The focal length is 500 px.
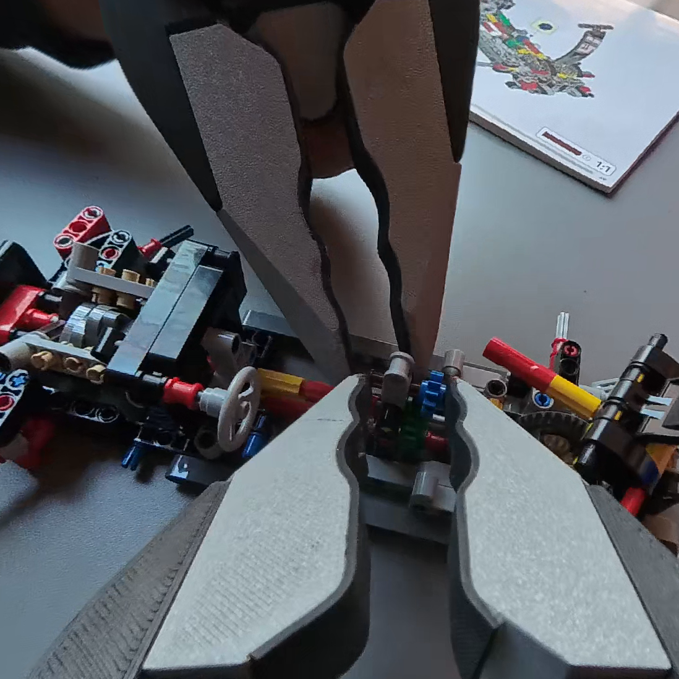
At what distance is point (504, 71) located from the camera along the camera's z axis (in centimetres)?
32.6

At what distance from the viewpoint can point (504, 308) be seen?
0.219 m

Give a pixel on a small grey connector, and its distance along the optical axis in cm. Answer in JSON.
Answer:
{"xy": [399, 367], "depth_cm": 14.2}

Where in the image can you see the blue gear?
(433, 386)

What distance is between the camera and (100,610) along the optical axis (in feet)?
0.228

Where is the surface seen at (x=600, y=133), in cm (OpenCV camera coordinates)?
(15.2, -11.3, 29.2)

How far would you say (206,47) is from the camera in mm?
146

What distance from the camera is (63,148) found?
0.276m

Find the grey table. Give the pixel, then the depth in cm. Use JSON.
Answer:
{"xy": [618, 277], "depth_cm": 23.0}

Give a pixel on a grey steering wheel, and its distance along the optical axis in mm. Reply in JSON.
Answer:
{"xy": [235, 405], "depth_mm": 142}

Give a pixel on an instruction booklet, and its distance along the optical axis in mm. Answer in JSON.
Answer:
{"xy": [585, 84], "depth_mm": 322}

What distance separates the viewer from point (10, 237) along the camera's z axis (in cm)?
24.1

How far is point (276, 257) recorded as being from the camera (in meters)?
0.146

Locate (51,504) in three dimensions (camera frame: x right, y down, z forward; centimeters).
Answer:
(-9.1, 5.6, 16.9)

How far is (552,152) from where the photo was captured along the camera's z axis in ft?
0.920
